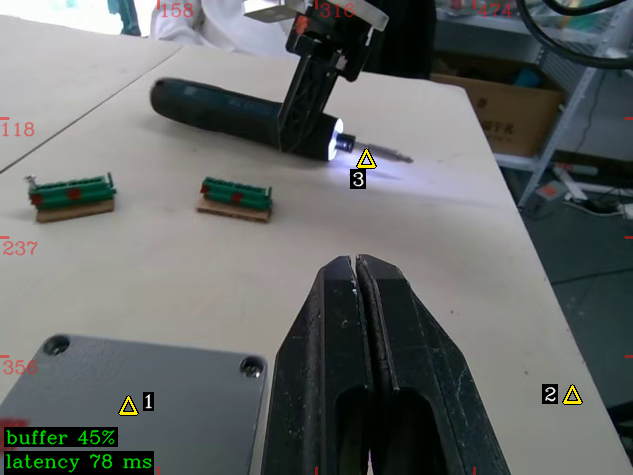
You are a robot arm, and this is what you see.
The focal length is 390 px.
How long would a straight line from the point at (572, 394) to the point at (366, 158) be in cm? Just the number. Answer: 24.0
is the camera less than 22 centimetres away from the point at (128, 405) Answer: Yes
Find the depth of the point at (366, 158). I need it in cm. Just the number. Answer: 36.1
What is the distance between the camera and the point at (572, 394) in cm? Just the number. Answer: 19.6
